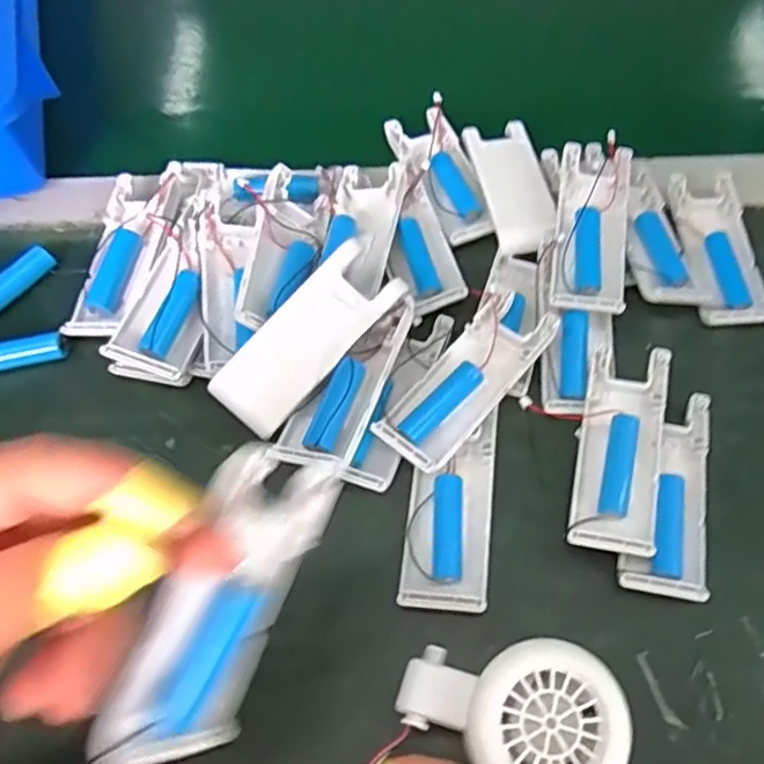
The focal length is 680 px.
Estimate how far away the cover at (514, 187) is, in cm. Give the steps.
Endpoints: (474, 127), (515, 254)
Physical size ~ 8.3 cm
Apparent size = sqrt((515 - 474)**2 + (254 - 127)**2) = 133 px
Depth = focal length * physical size / apparent size = 680 * 8.3 / 133 = 42.4 cm
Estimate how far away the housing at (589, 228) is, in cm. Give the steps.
Endpoints: (598, 144), (583, 310)
Physical size ~ 9.2 cm
Apparent size = sqrt((598 - 583)**2 + (310 - 144)**2) = 167 px
Depth = focal length * physical size / apparent size = 680 * 9.2 / 167 = 37.5 cm
